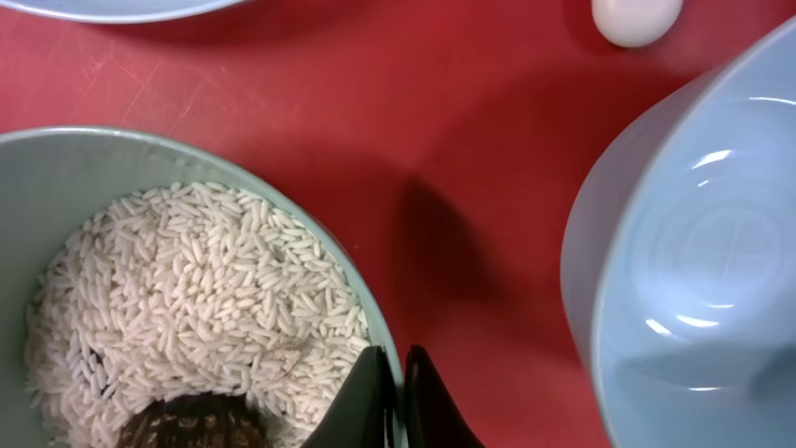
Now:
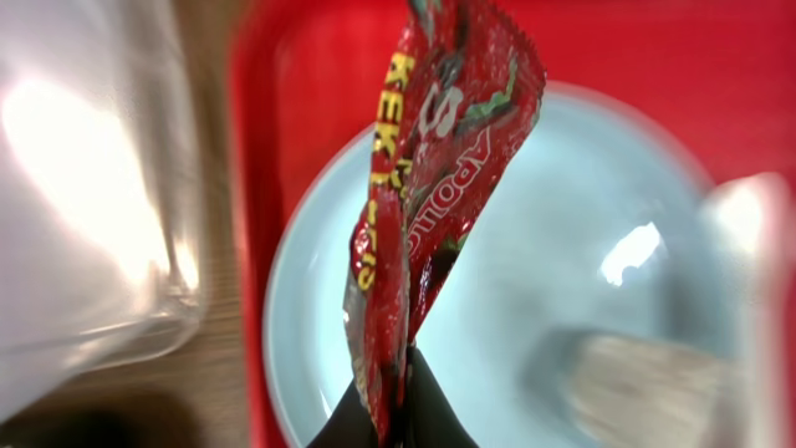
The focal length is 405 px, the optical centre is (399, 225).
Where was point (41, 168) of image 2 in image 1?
out of view
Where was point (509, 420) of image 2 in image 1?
out of view
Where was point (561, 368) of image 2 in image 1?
out of view
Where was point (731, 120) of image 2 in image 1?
out of view
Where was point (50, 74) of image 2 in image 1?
out of view
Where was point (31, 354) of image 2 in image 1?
out of view
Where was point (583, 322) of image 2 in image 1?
out of view
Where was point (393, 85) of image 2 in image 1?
moved
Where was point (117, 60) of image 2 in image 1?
out of view
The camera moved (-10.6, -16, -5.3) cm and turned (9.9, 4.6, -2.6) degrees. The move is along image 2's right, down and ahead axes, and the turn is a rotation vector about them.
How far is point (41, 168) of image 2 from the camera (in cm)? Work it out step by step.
Same point in image 1: out of view, so can't triangulate
Depth: about 15.2 cm
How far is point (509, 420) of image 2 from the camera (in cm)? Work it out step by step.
Same point in image 1: out of view, so can't triangulate
Depth: about 16.5 cm
